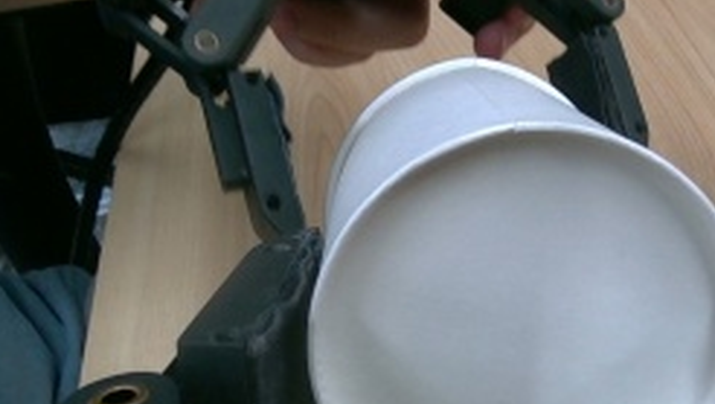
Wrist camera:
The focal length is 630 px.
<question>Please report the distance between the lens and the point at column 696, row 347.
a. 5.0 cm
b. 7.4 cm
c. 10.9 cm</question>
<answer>b</answer>
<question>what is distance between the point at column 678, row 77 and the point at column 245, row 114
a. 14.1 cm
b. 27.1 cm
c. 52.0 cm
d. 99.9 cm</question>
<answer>b</answer>
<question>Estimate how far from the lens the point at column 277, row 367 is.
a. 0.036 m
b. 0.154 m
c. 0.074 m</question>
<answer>c</answer>
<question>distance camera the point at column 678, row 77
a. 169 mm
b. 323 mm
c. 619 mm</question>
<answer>b</answer>
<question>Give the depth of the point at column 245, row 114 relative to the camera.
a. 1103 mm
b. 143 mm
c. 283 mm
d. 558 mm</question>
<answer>b</answer>
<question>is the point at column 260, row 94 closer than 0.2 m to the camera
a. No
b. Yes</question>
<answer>b</answer>
